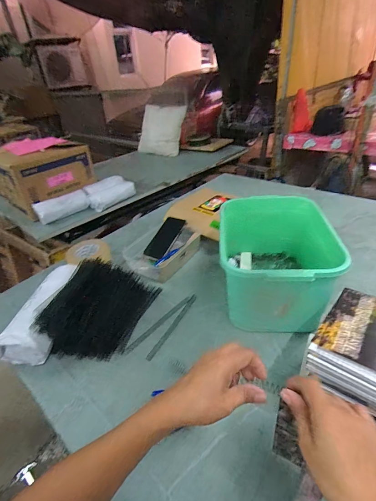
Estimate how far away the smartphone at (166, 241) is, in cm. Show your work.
Edge pixels: (178, 218), (150, 259)
True size across the line of sight ~ 15.6 cm
Size in pixels = sqrt((178 - 150)**2 + (259 - 218)**2) = 50 px
Focal length ~ 270 px
Depth = focal length * true size / size in pixels = 270 * 15.6 / 50 = 84.2 cm
